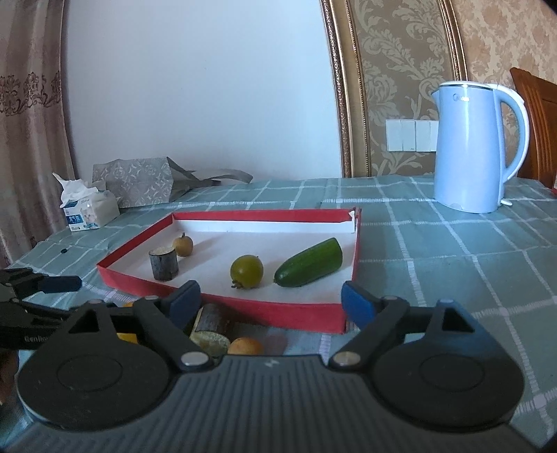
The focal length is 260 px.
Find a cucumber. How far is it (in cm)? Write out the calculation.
Position in the image: (320, 260)
Edge pixels: (274, 281), (341, 250)
Size in the image = sqrt((341 - 274)^2 + (281 - 250)^2) = 74 px
True size ≈ 7.7 cm
Distance from the camera = focal length * true size / size in the image = 260 * 7.7 / 74 = 27.1 cm
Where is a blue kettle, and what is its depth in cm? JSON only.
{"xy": [472, 172], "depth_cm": 34.5}
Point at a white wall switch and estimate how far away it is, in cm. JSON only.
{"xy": [393, 126], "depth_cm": 61.7}
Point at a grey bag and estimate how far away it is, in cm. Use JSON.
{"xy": [155, 179], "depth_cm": 60.3}
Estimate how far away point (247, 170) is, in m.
0.860
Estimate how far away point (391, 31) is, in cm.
50.9
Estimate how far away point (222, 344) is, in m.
0.180
